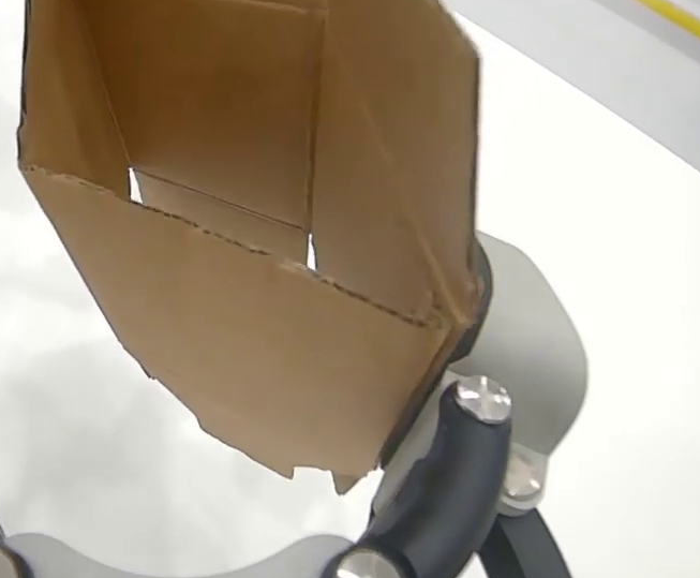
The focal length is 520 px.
Input: If I'm looking through this camera, how far away is point (x=667, y=14)? Roughly is fine.
Output: 1797 millimeters.
Input: how far is it point (x=598, y=188) to point (x=505, y=148)
Roughly is fine.
Output: 73 millimeters.
Input: Work out how far point (x=505, y=148) is from the camera's viewpoint. Roughly is fine.
Output: 437 millimeters.
